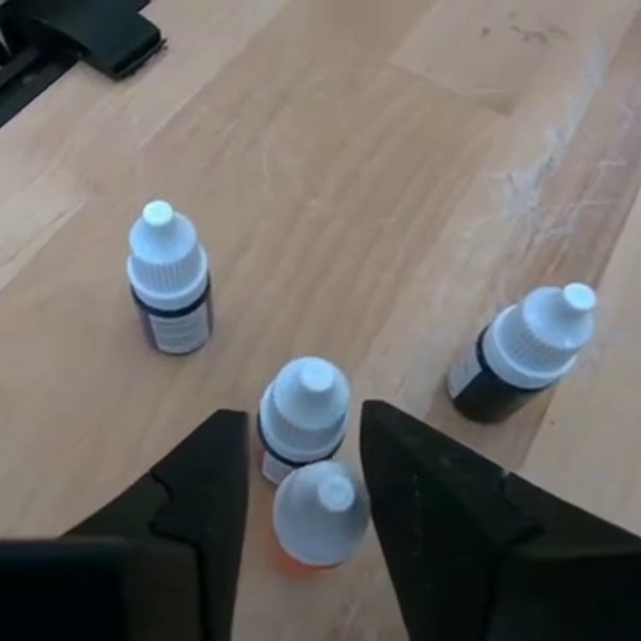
fingertips to the orange bottle: 1.8 cm
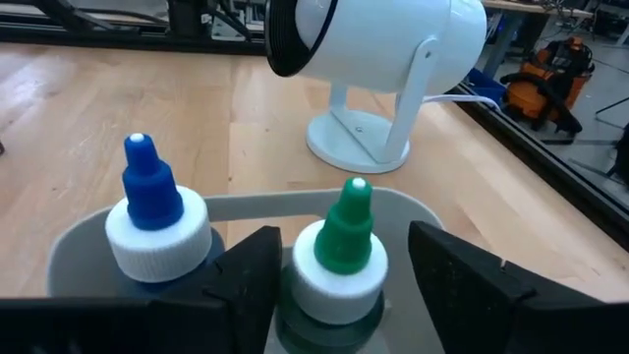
fingertips to the grey tray at x=256, y=206: 4.3 cm
